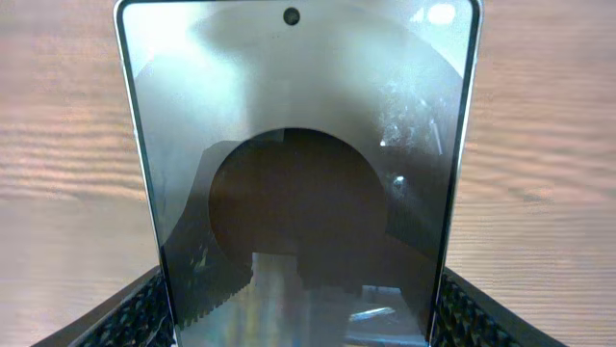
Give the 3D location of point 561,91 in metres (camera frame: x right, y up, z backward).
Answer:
(0.235, 0.078, -0.289)

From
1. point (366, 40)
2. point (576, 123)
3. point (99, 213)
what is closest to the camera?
point (366, 40)

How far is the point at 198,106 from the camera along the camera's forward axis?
0.072 m

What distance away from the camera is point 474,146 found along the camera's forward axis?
0.281 m

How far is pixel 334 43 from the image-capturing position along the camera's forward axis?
0.067 metres

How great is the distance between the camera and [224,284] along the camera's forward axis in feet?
0.279

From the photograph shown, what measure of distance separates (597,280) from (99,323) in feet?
1.206

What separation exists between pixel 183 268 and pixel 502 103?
306mm

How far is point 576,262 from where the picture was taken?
0.897ft

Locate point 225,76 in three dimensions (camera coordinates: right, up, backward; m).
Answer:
(-0.019, 0.022, -0.070)

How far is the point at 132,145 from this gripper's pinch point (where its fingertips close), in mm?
239

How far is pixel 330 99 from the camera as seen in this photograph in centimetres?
7.1

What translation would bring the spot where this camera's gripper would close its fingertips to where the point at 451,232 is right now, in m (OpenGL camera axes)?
(0.125, -0.017, -0.177)

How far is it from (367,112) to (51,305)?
31.4cm

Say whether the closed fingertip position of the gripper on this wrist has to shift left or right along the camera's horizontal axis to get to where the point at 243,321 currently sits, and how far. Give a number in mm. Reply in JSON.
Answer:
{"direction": "left", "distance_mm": 18}

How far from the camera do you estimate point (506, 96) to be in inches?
11.28

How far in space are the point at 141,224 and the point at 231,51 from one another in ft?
0.792

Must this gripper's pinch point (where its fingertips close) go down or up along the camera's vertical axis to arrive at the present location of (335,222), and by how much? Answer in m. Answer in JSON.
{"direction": "up", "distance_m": 0.022}

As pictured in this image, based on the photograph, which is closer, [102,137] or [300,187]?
[300,187]

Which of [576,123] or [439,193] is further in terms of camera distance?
[576,123]

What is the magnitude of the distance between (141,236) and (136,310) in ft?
0.715

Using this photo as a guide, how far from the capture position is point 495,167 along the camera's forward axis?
11.00 inches

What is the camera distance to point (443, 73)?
0.223ft

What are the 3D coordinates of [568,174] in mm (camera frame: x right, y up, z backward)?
(235, -1, -281)

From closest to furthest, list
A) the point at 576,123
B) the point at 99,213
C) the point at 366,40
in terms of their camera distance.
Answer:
the point at 366,40 < the point at 99,213 < the point at 576,123

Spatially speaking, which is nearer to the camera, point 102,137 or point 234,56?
point 234,56
